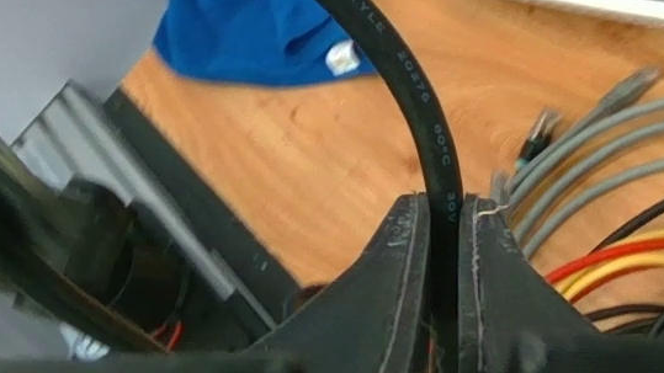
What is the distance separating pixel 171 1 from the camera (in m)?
0.75

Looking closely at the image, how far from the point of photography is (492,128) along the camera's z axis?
540mm

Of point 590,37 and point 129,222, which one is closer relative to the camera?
point 590,37

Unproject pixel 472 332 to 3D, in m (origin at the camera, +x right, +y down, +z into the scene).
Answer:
(0.015, 0.015, 0.084)

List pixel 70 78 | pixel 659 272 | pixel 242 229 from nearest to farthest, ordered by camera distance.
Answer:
pixel 659 272, pixel 242 229, pixel 70 78

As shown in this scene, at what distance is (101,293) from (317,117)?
0.20 m

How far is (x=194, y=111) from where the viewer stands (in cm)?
72.4

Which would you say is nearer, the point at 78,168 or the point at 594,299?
the point at 594,299

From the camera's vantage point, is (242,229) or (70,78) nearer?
(242,229)

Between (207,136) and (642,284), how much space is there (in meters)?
0.40

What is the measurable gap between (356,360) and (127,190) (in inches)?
26.71

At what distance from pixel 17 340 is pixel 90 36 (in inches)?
12.00

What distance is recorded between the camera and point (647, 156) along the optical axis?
1.531 feet

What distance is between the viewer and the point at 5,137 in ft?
2.79

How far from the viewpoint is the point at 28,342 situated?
0.71 metres

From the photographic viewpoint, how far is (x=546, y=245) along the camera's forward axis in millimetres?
483

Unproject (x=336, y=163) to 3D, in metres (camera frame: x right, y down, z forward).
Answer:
(0.006, -0.019, 0.607)

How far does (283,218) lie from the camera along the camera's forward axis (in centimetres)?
61.4

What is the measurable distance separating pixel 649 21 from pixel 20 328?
57.1 centimetres

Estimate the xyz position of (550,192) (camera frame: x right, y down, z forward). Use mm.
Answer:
(138, 4, 488)

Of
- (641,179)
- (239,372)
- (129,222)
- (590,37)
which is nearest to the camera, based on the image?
(239,372)

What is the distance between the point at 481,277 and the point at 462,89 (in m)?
0.48

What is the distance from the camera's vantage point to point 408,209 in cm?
13.1
